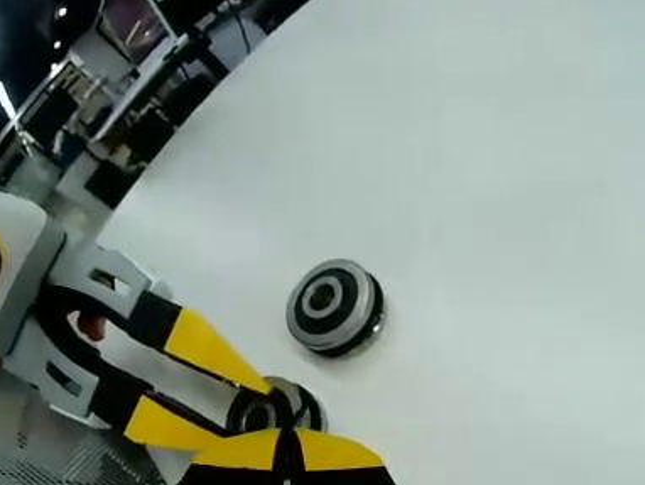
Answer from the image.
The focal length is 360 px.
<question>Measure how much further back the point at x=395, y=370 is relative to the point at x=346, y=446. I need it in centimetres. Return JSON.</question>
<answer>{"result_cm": 4.4}</answer>
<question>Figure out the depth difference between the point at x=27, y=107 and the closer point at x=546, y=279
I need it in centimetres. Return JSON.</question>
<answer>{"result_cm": 357.3}</answer>
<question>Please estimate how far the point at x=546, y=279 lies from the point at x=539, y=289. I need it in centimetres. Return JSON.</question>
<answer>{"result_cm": 0.5}</answer>
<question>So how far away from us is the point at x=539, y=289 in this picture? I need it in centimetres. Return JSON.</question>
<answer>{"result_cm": 11.8}</answer>
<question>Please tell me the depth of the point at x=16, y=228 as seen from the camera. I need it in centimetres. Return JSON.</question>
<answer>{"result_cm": 11.5}</answer>
